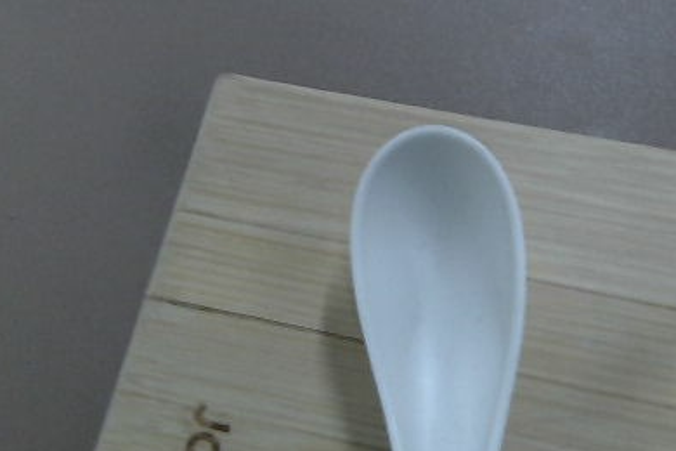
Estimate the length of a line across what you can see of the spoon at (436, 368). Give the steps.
Real size ≈ 2.7 cm
Edge pixels: (373, 368), (515, 368)
Size in pixels = 515 − 373 = 142 px
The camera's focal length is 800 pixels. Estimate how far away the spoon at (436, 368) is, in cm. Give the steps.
Depth = focal length × real size ÷ size in pixels = 800 × 2.7 ÷ 142 = 15.2 cm
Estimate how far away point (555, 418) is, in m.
0.18
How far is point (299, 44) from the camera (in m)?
0.25
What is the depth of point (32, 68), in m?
0.26
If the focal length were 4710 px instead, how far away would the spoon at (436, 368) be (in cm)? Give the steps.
Depth = focal length × real size ÷ size in pixels = 4710 × 2.7 ÷ 142 = 89.6 cm
